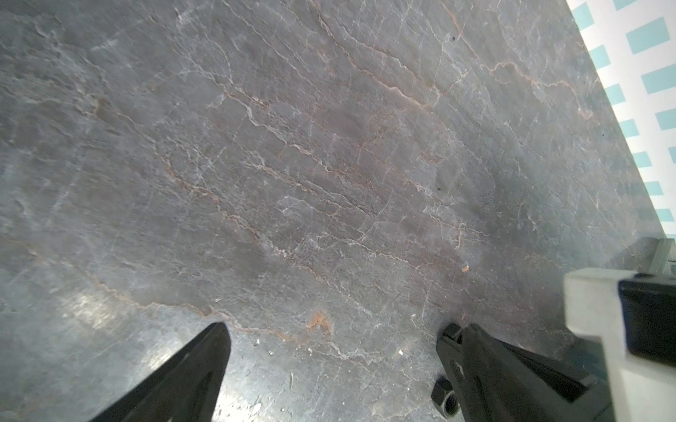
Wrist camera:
The camera's distance to pixel column 65, row 377 comes out to 112 millimetres.
Pixel column 237, row 201 appears at a camera distance of 143 millimetres.
Pixel column 550, row 95 is at a depth of 274 millimetres.
The camera's distance to pixel column 528, row 320 comes out to 247 millimetres.
The scene depth at pixel column 312, row 180 is 161 millimetres.
